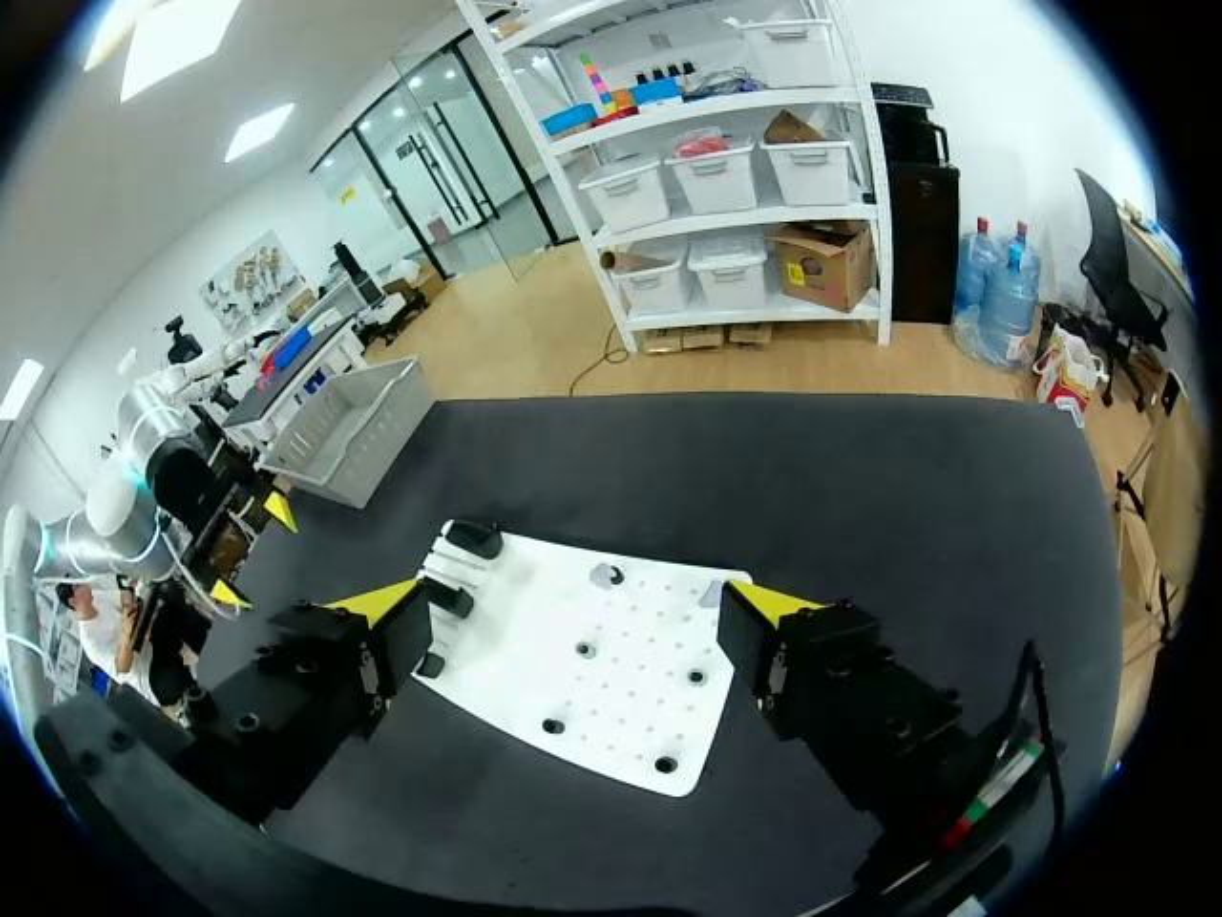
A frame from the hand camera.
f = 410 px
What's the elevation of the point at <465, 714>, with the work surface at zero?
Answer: Approx. 0.0 inches.
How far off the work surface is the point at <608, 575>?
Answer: Approx. 0.8 inches.
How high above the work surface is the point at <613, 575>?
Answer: Approx. 0.8 inches.
